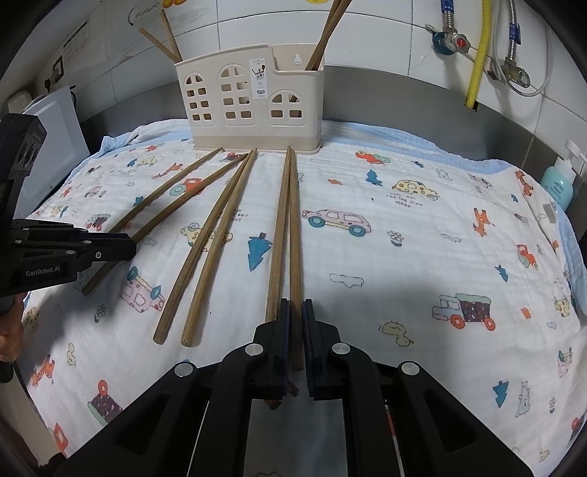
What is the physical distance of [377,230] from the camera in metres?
0.171

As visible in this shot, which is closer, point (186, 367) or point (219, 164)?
point (186, 367)

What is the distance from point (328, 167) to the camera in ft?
0.782

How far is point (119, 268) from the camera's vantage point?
151 mm

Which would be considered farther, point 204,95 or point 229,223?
point 204,95

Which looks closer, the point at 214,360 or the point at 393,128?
the point at 214,360

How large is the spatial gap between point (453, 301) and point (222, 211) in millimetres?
197

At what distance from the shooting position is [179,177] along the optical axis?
237 millimetres

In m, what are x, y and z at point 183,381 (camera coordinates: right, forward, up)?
(-0.036, 0.059, -0.043)

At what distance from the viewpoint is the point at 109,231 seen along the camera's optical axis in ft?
0.586

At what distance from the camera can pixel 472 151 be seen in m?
0.293

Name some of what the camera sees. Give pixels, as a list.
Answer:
- teal bottle [557,184]
- white appliance [51,139]

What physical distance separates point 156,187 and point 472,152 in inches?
20.47

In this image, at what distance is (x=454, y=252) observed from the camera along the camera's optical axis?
153 mm

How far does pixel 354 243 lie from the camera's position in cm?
16.3

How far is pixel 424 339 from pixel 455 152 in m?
0.378

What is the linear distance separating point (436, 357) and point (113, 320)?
0.215 meters

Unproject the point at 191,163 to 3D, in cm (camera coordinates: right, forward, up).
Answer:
(-13.5, 26.5, 11.4)
